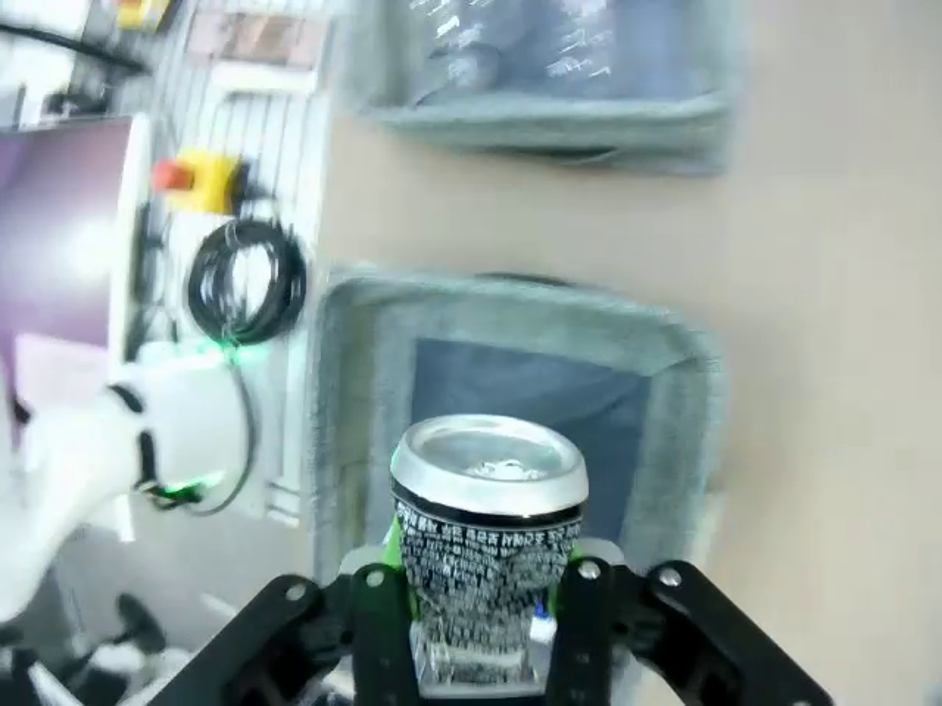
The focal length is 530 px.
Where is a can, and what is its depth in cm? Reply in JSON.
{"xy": [489, 489], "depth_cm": 11.0}
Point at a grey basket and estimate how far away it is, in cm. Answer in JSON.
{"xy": [666, 136], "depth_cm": 23.0}
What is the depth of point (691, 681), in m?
0.088
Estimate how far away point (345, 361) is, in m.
0.334
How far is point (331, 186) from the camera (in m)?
0.374
